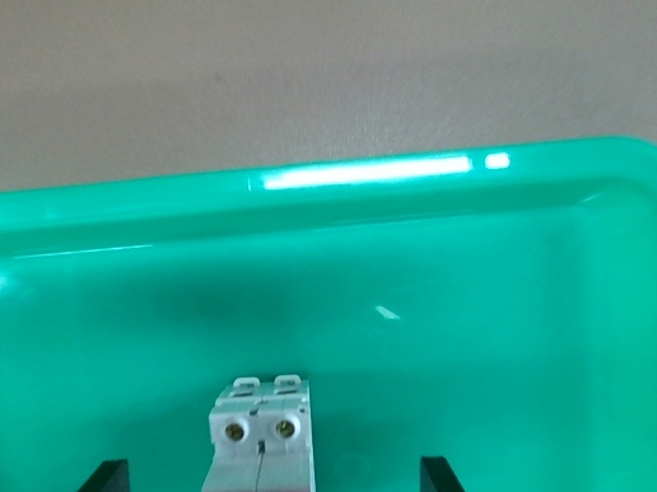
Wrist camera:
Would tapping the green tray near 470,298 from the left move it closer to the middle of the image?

No

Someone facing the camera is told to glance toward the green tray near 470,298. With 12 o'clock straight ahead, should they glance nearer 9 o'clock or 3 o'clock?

9 o'clock

